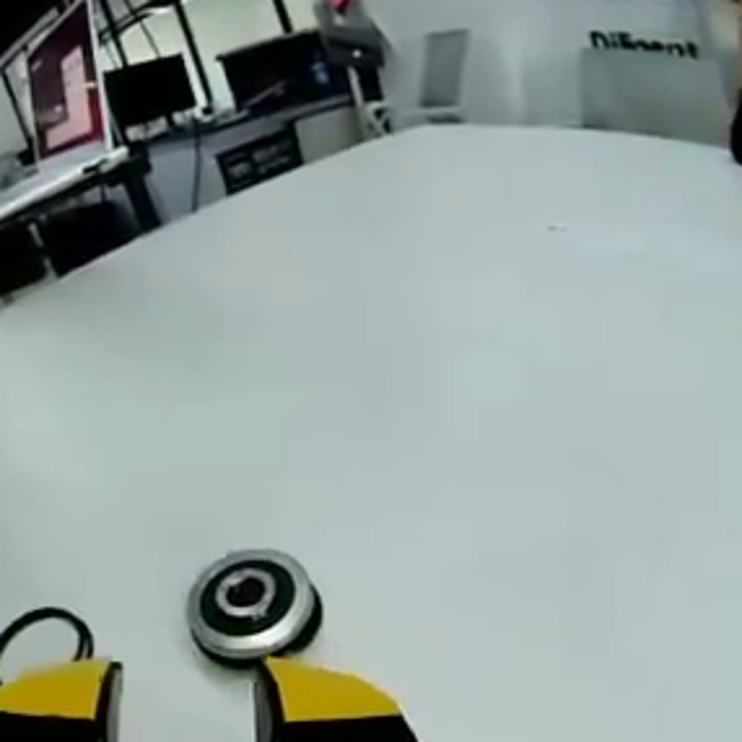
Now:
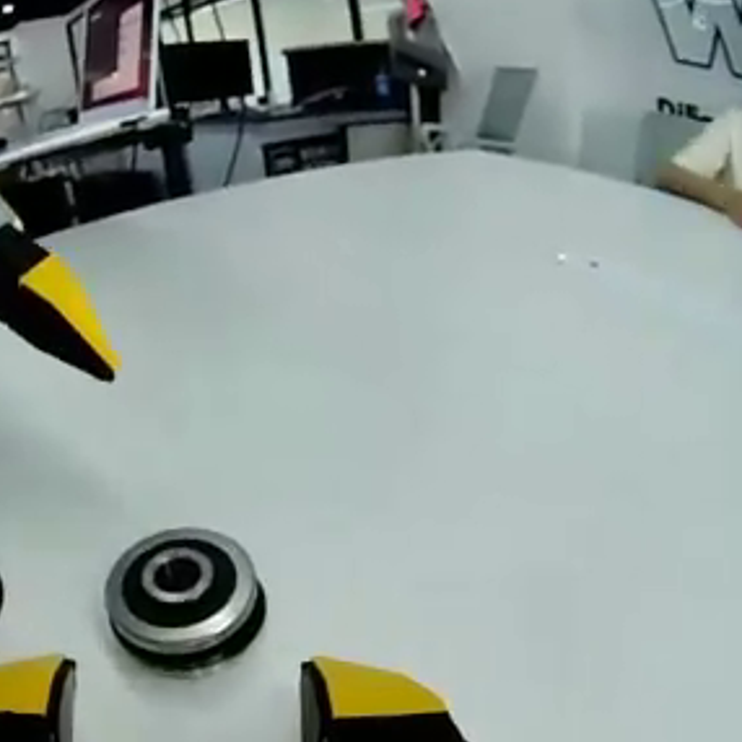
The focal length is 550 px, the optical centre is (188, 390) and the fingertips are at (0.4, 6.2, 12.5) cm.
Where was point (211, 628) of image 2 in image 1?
[279, 632]
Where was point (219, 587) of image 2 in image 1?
[281, 597]
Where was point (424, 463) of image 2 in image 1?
[432, 452]
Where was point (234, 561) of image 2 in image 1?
[291, 573]
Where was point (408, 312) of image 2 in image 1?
[392, 309]
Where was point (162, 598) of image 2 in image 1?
[235, 612]
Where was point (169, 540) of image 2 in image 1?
[235, 563]
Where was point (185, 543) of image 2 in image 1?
[248, 564]
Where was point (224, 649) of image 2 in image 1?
[291, 650]
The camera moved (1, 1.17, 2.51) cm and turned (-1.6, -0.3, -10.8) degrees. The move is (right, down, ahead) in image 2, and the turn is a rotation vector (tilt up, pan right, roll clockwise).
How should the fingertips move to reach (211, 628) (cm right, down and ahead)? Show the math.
Same point in image 1: (279, 632)
Lens distortion: too large to triangulate
Estimated depth ≈ 13.0 cm
Right of the camera ≈ 0.6 cm
Down from the camera ≈ 6.0 cm
Offset = (right, down, depth) − fingertips = (0.6, 6.0, 13.0) − (0.4, 6.2, 12.5) = (0.2, -0.2, 0.5) cm
Would closing now pinch that exact spot? yes
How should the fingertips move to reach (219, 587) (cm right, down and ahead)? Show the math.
Same point in image 1: (281, 597)
Lens distortion: too large to triangulate
Estimated depth ≈ 13.9 cm
Right of the camera ≈ 0.8 cm
Down from the camera ≈ 5.2 cm
Offset = (right, down, depth) − fingertips = (0.8, 5.2, 13.9) − (0.4, 6.2, 12.5) = (0.4, -1.0, 1.4) cm
Would closing now pinch that exact spot? maybe
